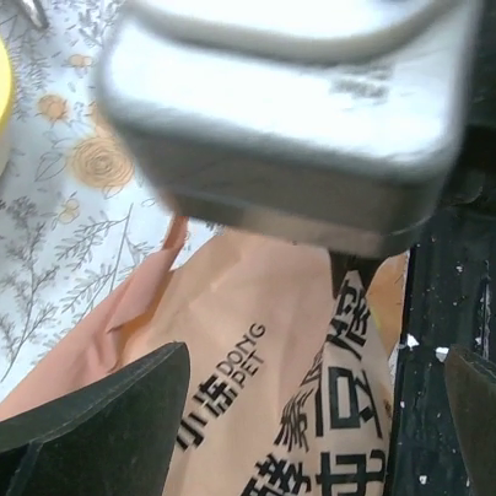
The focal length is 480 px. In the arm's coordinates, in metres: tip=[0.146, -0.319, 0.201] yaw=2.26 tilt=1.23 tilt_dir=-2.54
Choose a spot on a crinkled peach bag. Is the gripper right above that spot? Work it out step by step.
Crinkled peach bag: at (275, 481)
Where the gripper would land: (288, 384)
Offset right in the picture ~ -0.006 m
Offset up in the picture ~ -0.037 m
Picture right, in the arm's axes = (cos(yaw), sin(yaw)) = (cos(2.26), sin(2.26)) = (-0.636, 0.772)
Picture up, in the arm's axes = (-sin(yaw), cos(yaw)) = (-0.772, -0.636)
Move = offset right * picture right + offset up * picture up = -0.006 * (-0.636, 0.772) + (-0.037) * (-0.772, -0.636) = (0.032, 0.019) m
New position = tip + move = (0.146, -0.319) + (0.032, 0.019) = (0.178, -0.300) m
Distance to move = sqrt(0.032**2 + 0.019**2) = 0.037 m
Lined up (within 0.02 m)? 0.037 >= 0.02, so no
